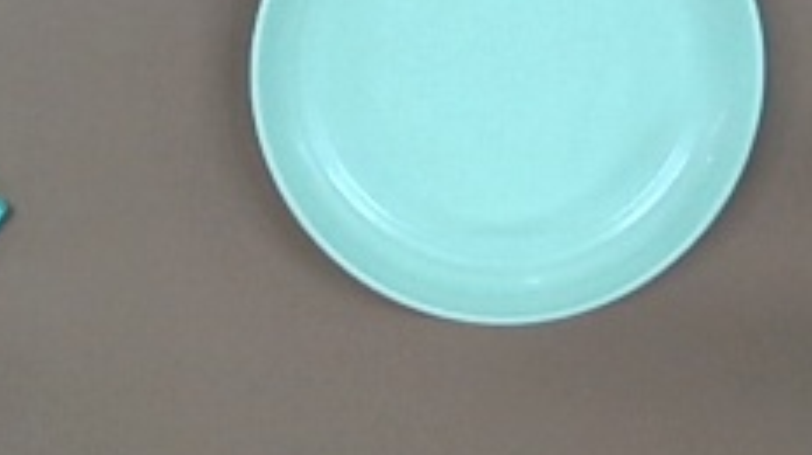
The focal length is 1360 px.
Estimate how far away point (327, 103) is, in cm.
54.2
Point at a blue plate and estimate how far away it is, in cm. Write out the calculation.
Location: (505, 36)
Edges: (253, 71), (761, 71)
Span in the image = 761 − 253 = 508 px
Physical span ≈ 19.7 cm
Depth = focal length × physical span ÷ span in the image = 1360 × 19.7 ÷ 508 = 52.7 cm
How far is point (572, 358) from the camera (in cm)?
57.6
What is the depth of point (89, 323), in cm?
56.7
